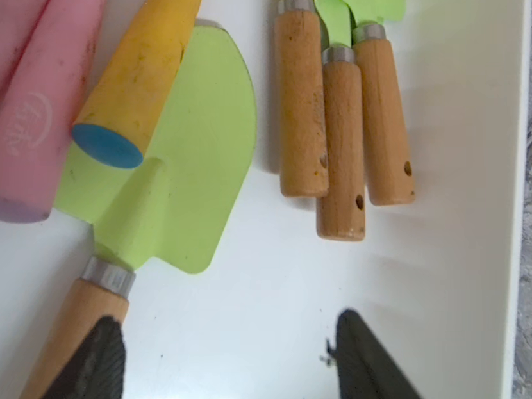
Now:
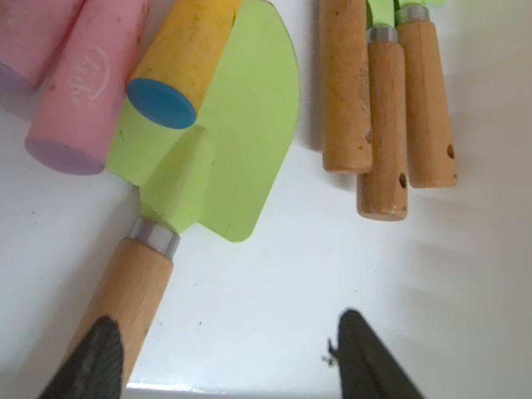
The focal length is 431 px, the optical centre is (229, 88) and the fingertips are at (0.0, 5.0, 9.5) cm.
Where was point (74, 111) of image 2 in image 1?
[13, 162]
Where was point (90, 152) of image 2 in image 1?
[31, 202]
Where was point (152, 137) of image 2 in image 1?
[103, 175]
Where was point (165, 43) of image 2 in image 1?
[108, 86]
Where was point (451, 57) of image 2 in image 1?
[408, 73]
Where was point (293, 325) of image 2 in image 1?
[265, 345]
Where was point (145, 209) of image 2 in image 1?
[98, 248]
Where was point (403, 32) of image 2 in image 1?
[359, 52]
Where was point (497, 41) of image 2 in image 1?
[452, 56]
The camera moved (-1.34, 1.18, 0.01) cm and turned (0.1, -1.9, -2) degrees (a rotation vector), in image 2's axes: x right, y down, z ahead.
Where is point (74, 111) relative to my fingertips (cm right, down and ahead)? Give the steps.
Same point in image 1: (13, 162)
Lens distortion: small
Without the rotation = (13, 162) rotated by (-0.1, 1.9, 2) degrees = (28, 154)
Disparity in x = 28 − 74 = -46 px
Pixels from centre = 28 − 229 = -201 px
Depth = (focal length × move right − pixels from centre × move ahead) / disparity = (431 × (-1.34) − (-201) × 0.01) / (-46) = (-577.54 − (-2.01)) / (-46) = -575.53 / (-46) = 12.5 cm
Right of the camera = (x − centre x) × depth / focal length = (74 − 229) × 12.5 / 431 = -4.5 cm
Down from the camera = (y − centre y) × depth / focal length = (111 − 88) × 12.5 / 431 = 0.7 cm
From the fingertips = (right, down, depth) − fingertips = (-4.5, 0.7, 12.5) − (0.0, 5.0, 9.5) = (-4.5, -4.3, 3.0) cm
Between the fingers? no
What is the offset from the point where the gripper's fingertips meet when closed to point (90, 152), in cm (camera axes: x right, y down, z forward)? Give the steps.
Same point in image 1: (31, 202)
Lens distortion: small
Without the rotation = (31, 202) rotated by (-0.1, 1.9, 2) degrees = (44, 194)
Disparity in x = 44 − 90 = -46 px
Pixels from centre = 44 − 229 = -185 px
Depth = (focal length × move right − pixels from centre × move ahead) / disparity = (431 × (-1.34) − (-185) × 0.01) / (-46) = (-577.54 − (-1.85)) / (-46) = -575.69 / (-46) = 12.5 cm
Right of the camera ≈ -4.0 cm
Down from the camera ≈ 1.7 cm
From the fingertips = (right, down, depth) − fingertips = (-4.0, 1.7, 12.5) − (0.0, 5.0, 9.5) = (-4.0, -3.3, 3.0) cm
Between the fingers? no
